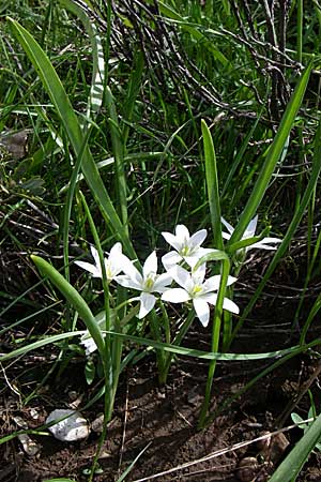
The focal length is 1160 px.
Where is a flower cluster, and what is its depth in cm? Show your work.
Pixel: (174, 272)
Endpoints: (76, 264), (273, 249)
Span in the image = √((273 - 76)² + (264 - 249)²) = 198 px
Physical span ≈ 9.5 cm
Distance from the camera = focal length × physical span / span in the image = 1160 × 9.5 / 198 = 55.7 cm
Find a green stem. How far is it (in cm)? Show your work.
Pixel: (215, 343)
Endpoints: (200, 428), (226, 259)
Span in the image = √((226 - 200)² + (428 - 259)²) = 171 px
Physical span ≈ 8.5 cm
Distance from the camera = focal length × physical span / span in the image = 1160 × 8.5 / 171 = 57.7 cm
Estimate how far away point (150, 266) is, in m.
0.56
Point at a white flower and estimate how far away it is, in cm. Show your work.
Pixel: (198, 291)
Endpoints: (169, 273), (238, 309)
Span in the image = √((238 - 169)² + (309 - 273)²) = 78 px
Physical span ≈ 3.6 cm
Distance from the camera = focal length × physical span / span in the image = 1160 × 3.6 / 78 = 53.5 cm
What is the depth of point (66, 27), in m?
0.81
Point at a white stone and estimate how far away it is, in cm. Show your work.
Pixel: (67, 425)
Endpoints: (46, 419), (89, 432)
Span in the image = √((89 - 46)² + (432 - 419)²) = 45 px
Physical span ≈ 2.4 cm
Distance from the camera = focal length × physical span / span in the image = 1160 × 2.4 / 45 = 61.9 cm
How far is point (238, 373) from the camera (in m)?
0.65
